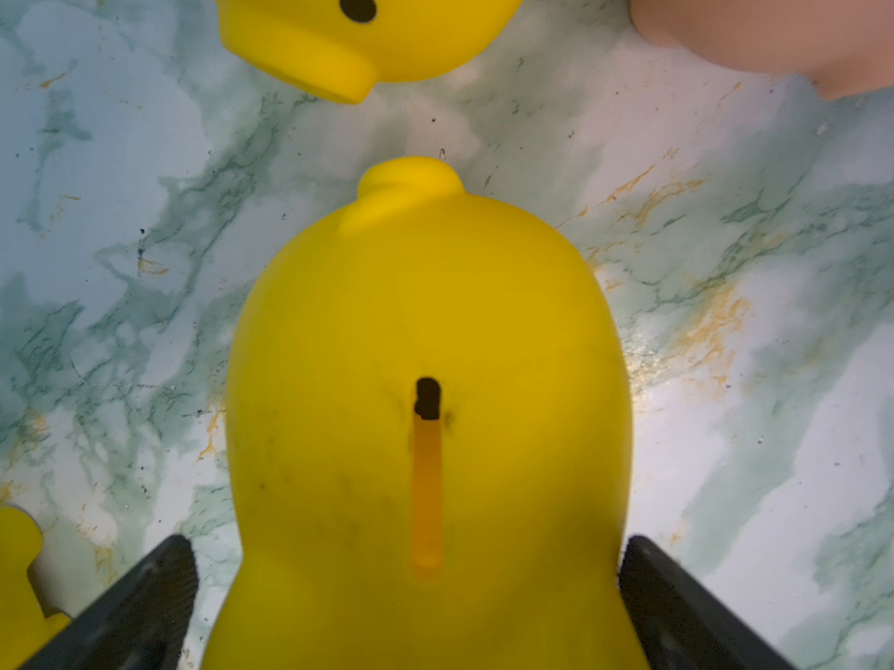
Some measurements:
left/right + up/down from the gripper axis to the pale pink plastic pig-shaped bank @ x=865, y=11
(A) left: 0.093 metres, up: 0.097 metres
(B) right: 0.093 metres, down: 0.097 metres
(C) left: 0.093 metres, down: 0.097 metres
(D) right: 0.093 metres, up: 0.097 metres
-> D
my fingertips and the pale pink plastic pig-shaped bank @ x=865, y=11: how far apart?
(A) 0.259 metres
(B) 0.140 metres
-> B
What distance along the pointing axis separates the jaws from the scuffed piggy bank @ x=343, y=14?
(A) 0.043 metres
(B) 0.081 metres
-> A
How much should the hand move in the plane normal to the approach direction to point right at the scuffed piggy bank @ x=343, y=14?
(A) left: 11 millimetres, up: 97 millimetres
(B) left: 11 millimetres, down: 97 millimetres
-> A
